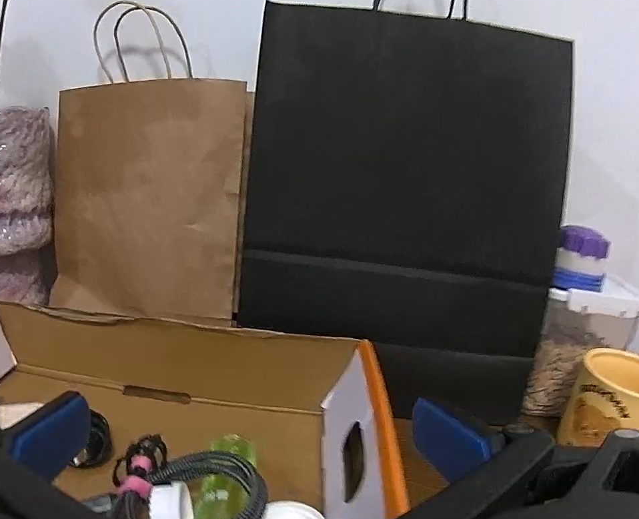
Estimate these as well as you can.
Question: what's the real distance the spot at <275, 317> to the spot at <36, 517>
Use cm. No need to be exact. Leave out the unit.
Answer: 34

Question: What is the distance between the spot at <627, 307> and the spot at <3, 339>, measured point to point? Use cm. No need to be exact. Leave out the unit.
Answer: 55

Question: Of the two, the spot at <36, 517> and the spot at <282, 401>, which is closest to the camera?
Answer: spot at <36, 517>

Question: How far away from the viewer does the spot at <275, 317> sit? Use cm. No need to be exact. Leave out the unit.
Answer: 40

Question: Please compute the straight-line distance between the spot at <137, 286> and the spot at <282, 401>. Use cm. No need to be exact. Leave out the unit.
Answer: 17

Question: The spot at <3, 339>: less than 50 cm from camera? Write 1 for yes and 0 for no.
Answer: 1

